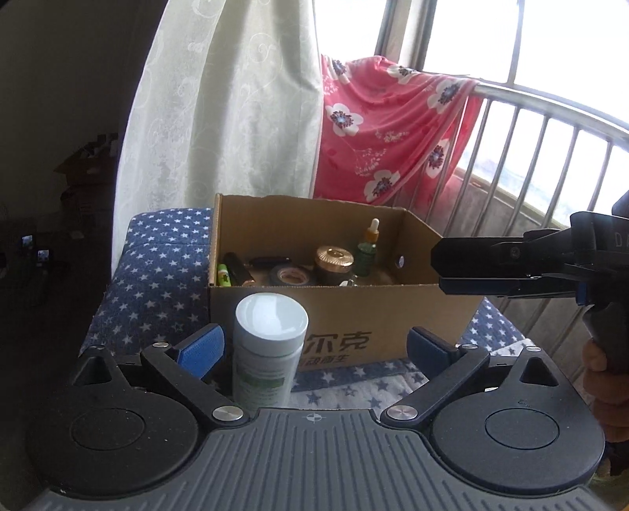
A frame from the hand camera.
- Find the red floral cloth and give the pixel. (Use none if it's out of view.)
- (389, 134)
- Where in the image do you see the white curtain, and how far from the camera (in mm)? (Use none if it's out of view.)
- (223, 118), 861 millimeters
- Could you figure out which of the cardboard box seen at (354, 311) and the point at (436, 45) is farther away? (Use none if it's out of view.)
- Farther: the point at (436, 45)
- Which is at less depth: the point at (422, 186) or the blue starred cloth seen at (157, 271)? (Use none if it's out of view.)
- The blue starred cloth seen at (157, 271) is the nearer one.
